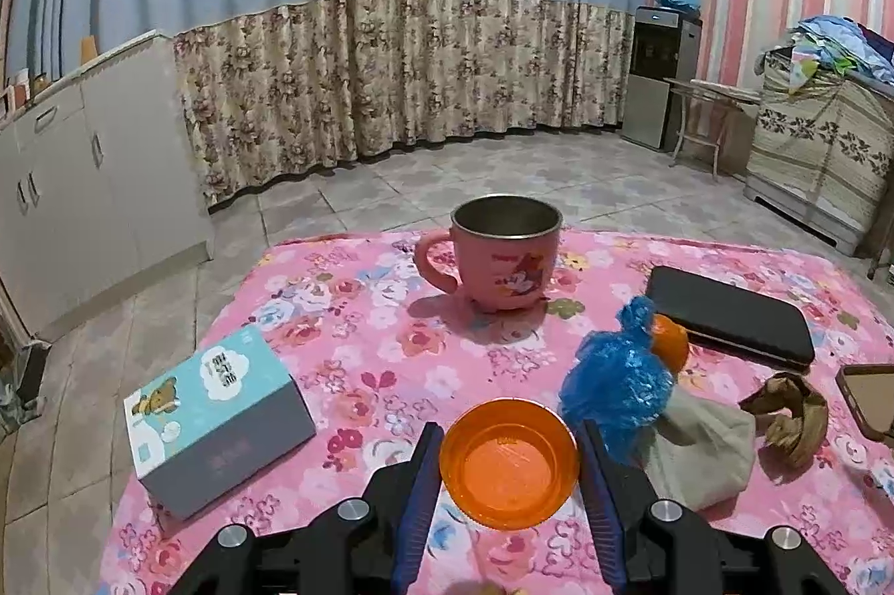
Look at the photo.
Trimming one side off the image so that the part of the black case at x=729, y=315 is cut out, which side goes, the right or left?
Right.
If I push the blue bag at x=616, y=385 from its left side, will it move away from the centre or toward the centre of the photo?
Away from the centre.
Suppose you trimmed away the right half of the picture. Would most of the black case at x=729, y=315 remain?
No.
